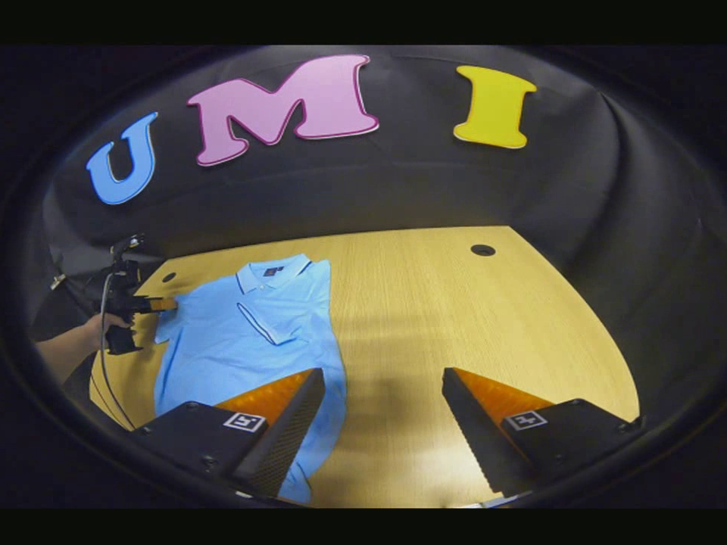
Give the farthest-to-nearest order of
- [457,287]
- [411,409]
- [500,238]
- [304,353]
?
[500,238]
[457,287]
[304,353]
[411,409]

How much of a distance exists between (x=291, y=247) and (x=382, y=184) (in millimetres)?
297

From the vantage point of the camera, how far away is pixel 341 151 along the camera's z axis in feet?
1.345

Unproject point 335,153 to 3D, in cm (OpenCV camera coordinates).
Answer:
(-6.5, -28.6, 41.3)

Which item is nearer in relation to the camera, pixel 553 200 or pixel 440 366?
pixel 440 366

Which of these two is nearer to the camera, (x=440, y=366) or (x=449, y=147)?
(x=440, y=366)

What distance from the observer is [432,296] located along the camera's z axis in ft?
1.271

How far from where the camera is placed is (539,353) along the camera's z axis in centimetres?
24.2

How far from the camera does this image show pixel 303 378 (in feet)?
0.419

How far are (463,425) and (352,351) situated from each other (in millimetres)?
238

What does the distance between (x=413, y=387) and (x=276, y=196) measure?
0.535 metres

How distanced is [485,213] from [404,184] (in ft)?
0.812

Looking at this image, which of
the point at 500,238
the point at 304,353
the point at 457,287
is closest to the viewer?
the point at 304,353

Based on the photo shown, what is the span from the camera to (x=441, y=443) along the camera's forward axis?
0.174 m

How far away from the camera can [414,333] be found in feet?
1.071

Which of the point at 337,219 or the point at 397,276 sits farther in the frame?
the point at 337,219

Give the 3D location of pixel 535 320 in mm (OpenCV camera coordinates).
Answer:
(288, 86, 294)

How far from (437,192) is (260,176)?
0.420 m

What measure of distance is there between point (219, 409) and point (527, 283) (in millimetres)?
503

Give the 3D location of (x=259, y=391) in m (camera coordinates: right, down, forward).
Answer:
(-0.061, 0.073, 0.101)

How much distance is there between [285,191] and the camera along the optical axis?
49.3cm

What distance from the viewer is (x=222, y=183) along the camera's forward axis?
1.424 feet

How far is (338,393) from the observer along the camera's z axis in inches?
9.92
